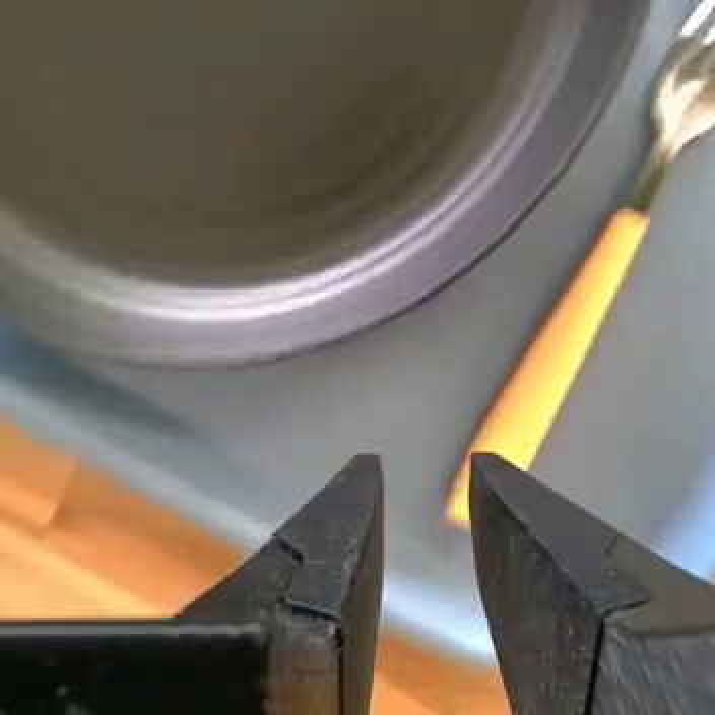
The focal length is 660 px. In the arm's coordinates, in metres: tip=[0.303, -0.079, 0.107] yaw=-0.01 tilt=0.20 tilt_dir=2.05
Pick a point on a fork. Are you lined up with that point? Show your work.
Fork: at (697, 98)
Going straight down, the gripper lands at: (433, 359)
Offset right in the picture ≈ 0.080 m
Offset up in the picture ≈ 0.083 m
Picture right, in the arm's axes = (cos(yaw), sin(yaw)) = (cos(-0.01), sin(-0.01)) = (1.000, -0.010)
Picture up, in the arm's axes = (-sin(yaw), cos(yaw)) = (0.010, 1.000)
Move = offset right * picture right + offset up * picture up = 0.080 * (1.000, -0.010) + 0.083 * (0.010, 1.000) = (0.081, 0.082) m
Goal = tip + move = (0.303, -0.079) + (0.081, 0.082) = (0.384, 0.003) m
Length of the move = sqrt(0.081^2 + 0.082^2) = 0.115 m
Lined up (within 0.02 m)? 0.115 >= 0.02, so no
